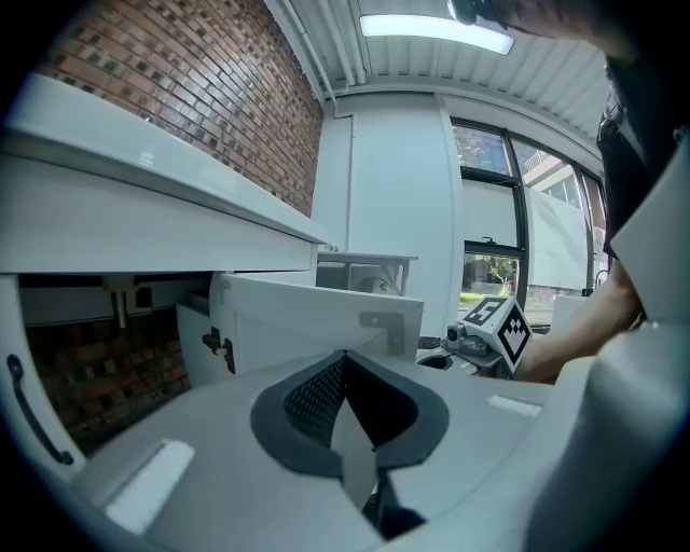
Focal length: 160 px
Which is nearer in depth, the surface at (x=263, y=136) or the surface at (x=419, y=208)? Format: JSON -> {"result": "surface at (x=263, y=136)"}
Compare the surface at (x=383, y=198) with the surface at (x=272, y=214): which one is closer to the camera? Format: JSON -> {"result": "surface at (x=272, y=214)"}
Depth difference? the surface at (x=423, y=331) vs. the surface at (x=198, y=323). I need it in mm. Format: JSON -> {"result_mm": 1031}
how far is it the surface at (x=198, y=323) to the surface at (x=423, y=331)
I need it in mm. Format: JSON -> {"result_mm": 1485}
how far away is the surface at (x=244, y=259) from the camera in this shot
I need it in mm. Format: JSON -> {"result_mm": 259}
